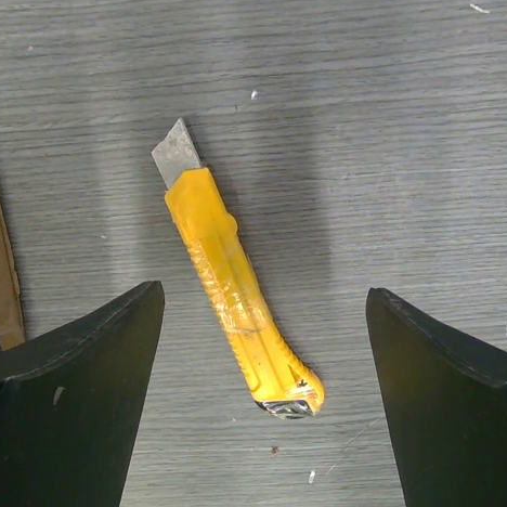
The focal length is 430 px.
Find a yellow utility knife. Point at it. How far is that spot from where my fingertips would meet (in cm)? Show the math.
Where the fingertips would meet: at (262, 297), depth ≈ 14.9 cm
Yellow utility knife: at (284, 388), depth ≈ 19.8 cm
Forward = object depth - fingertip depth = 19.8 - 14.9 = 4.9 cm
Right of the fingertips ≈ 0.9 cm
Down from the fingertips ≈ 4.8 cm
Distance = sqrt(forward^2 + right^2 + down^2) = sqrt(4.9^2 + 0.9^2 + 4.8^2) = 6.9 cm
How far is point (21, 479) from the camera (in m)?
0.070
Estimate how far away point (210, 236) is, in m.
0.179
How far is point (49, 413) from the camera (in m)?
0.075
